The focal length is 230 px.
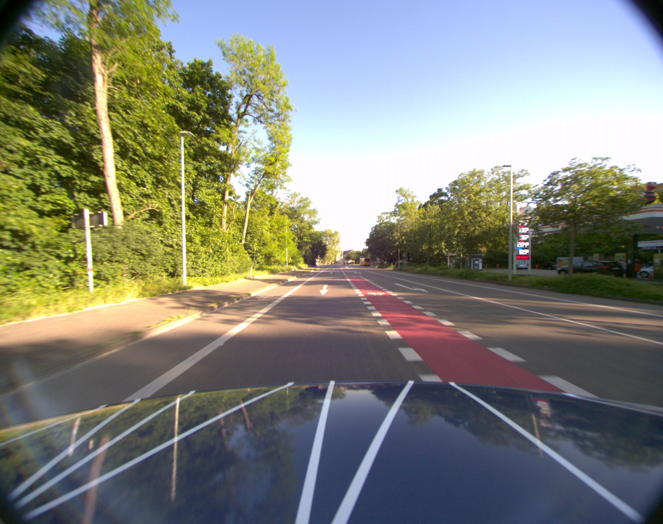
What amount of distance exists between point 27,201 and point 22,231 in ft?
19.0

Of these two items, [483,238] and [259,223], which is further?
[259,223]

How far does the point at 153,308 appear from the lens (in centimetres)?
824

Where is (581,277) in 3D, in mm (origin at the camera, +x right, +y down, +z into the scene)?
(13580, 720, 12710)

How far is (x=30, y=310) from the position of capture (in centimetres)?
608

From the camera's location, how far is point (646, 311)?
809 cm

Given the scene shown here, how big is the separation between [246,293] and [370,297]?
667 centimetres

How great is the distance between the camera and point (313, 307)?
875 centimetres

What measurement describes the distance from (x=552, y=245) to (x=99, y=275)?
224ft

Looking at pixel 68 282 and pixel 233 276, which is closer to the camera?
pixel 68 282

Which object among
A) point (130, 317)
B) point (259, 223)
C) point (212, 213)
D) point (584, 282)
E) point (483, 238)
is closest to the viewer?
point (130, 317)

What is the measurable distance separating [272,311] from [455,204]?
19.9m

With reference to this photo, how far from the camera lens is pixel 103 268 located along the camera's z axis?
960 cm

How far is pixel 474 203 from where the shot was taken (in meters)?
22.5

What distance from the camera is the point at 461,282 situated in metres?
19.9

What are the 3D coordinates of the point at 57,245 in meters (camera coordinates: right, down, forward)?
(-10.02, -0.69, 8.48)

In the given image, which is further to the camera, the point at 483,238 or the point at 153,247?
the point at 483,238

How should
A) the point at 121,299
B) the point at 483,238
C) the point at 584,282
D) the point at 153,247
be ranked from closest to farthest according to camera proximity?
the point at 121,299
the point at 153,247
the point at 584,282
the point at 483,238

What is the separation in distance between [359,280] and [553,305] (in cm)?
1293

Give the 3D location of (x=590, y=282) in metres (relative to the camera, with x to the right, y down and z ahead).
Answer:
(12.82, 0.87, 11.57)

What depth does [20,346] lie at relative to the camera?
4.57 m

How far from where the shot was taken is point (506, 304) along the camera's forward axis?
8.79 metres

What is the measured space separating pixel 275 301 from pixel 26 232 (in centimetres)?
784
